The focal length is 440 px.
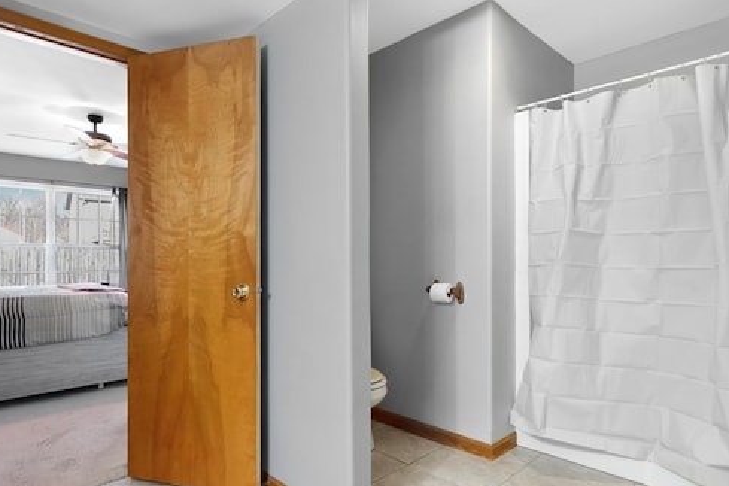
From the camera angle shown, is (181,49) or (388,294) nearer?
(181,49)

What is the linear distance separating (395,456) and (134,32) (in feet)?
8.30

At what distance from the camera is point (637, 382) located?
81.0 inches

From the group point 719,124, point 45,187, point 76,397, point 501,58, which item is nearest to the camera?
point 719,124

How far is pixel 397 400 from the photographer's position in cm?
277

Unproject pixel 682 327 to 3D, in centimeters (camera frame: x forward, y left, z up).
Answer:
(194, -139, -37)

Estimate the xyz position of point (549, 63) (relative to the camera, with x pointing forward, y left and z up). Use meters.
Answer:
(2.87, -1.17, 1.14)

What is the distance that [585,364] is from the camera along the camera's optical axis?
220cm

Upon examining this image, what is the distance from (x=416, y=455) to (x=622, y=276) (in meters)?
1.38

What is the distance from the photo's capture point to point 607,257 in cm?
218

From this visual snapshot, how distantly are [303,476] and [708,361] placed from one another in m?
1.77

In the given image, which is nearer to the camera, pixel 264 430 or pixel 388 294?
pixel 264 430

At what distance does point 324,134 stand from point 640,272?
157 centimetres

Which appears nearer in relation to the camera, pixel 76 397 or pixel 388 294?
pixel 388 294

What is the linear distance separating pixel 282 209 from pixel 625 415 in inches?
73.5

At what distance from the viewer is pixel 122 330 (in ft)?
12.6

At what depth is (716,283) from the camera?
1867 mm

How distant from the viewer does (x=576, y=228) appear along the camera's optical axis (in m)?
2.24

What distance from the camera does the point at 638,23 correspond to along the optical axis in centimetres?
260

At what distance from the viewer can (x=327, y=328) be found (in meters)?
1.75

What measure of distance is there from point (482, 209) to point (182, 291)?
5.14ft

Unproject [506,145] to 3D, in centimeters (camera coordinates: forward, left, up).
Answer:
(246, -77, 53)

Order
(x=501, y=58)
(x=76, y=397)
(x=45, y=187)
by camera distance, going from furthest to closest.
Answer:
1. (x=45, y=187)
2. (x=76, y=397)
3. (x=501, y=58)
